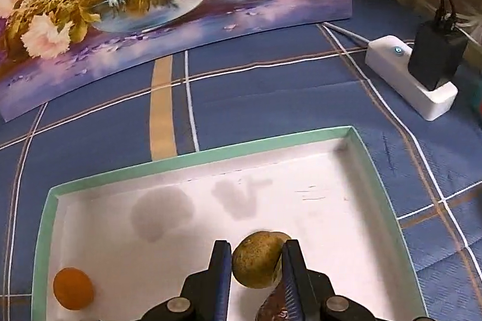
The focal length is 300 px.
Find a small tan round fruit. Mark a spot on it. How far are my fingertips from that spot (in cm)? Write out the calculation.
Where the fingertips would meet: at (255, 253), depth ~ 12.9 cm
Small tan round fruit: at (258, 253), depth ~ 11.9 cm
Ahead = object depth - fingertip depth = 11.9 - 12.9 = -1.0 cm
Right of the fingertips ~ 0.1 cm
Down from the fingertips ~ -0.3 cm
Total distance = sqrt(ahead**2 + right**2 + down**2) = sqrt((-1.0)**2 + 0.1**2 + (-0.3)**2) = 1.0 cm
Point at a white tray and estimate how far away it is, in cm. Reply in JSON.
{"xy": [140, 228], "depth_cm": 23.7}
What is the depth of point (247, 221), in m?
0.232
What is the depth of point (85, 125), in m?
0.316
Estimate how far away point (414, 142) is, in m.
0.247
